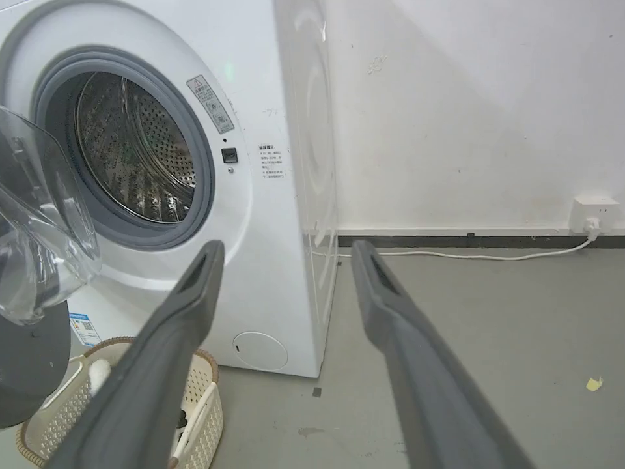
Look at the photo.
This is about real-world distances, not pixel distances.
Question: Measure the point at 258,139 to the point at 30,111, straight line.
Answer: Just about 40.5 cm.

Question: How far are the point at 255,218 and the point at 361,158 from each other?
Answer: Close to 55.7 cm.

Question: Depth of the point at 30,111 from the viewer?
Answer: That's 46.9 cm.

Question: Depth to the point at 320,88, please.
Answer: It's roughly 66.9 cm from the lens.

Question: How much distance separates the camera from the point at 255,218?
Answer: Its depth is about 47.4 cm.

